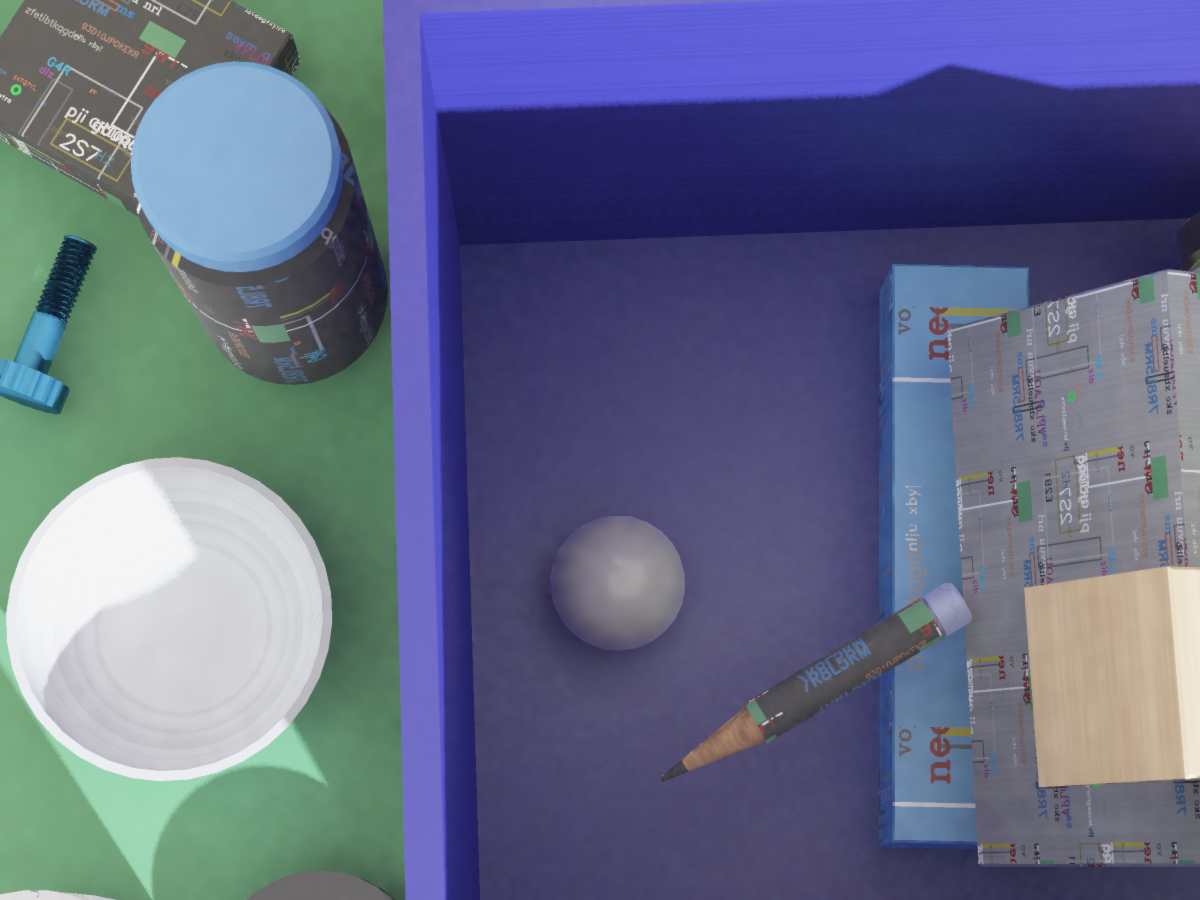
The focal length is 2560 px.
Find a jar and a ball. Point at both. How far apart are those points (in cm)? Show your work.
Jar: pixel (261, 220), depth ≈ 70.4 cm
Ball: pixel (617, 583), depth ≈ 79.4 cm
Gap in the image plane ≈ 14.3 cm
Depth gap = 79.4 − 70.4 = 9.0 cm
Total distance = √(gap in the image plane² + depth gap²) = √(14.3² + 9.0²) = 16.9 cm
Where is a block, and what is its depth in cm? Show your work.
Location: (1116, 677)
Edges: (1111, 575), (1121, 782)
Apparent span = √((1121 − 1111)² + (782 − 575)²) = 207 px
Physical span ≈ 5.2 cm
Distance from the camera = focal length × physical span / apparent span = 2560 × 5.2 / 207 = 64.3 cm
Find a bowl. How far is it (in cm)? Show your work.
Location: (169, 619)
Edges: (169, 458), (169, 779)
Apparent span = 779 − 458 = 321 px
Physical span ≈ 10.1 cm
Distance from the camera = focal length × physical span / apparent span = 2560 × 10.1 / 321 = 80.5 cm
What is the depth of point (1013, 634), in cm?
75.0
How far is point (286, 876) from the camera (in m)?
0.802
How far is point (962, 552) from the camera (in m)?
0.770
